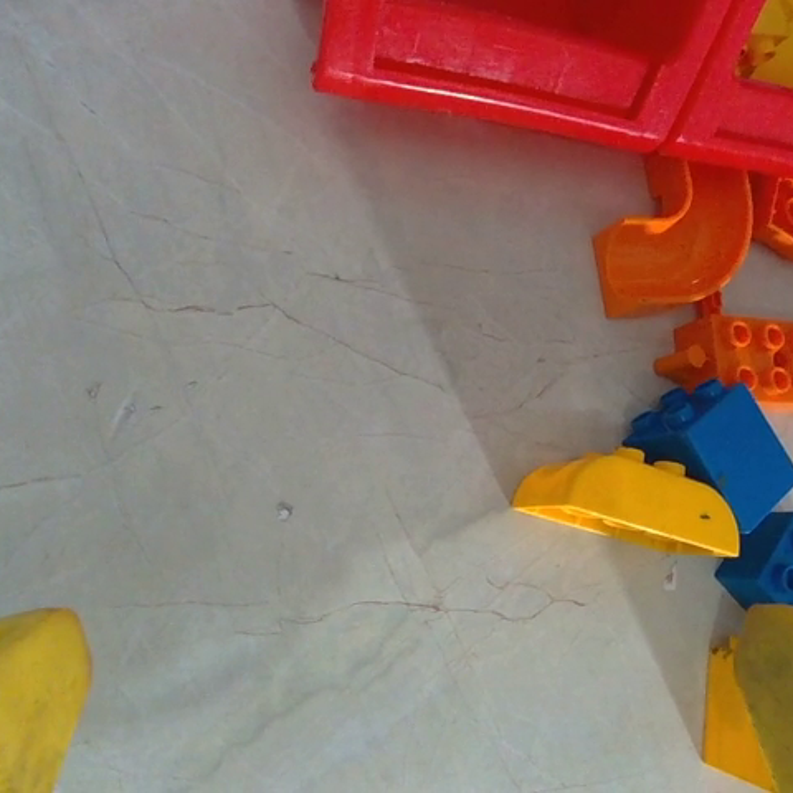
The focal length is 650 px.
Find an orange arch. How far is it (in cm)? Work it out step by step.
Location: (681, 240)
Edges: (593, 237), (750, 237)
Size in the image = 750 − 593 = 157 px
Physical size ≈ 6.1 cm
Depth = focal length × physical size / size in the image = 650 × 6.1 / 157 = 25.3 cm
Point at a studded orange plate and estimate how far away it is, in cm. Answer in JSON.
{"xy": [785, 356], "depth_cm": 23.7}
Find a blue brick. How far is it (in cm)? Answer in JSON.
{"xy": [712, 446], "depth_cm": 20.2}
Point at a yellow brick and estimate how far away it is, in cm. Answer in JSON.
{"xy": [630, 496], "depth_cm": 18.7}
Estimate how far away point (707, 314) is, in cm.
24.5
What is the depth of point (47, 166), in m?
0.178
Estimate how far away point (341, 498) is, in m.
0.190
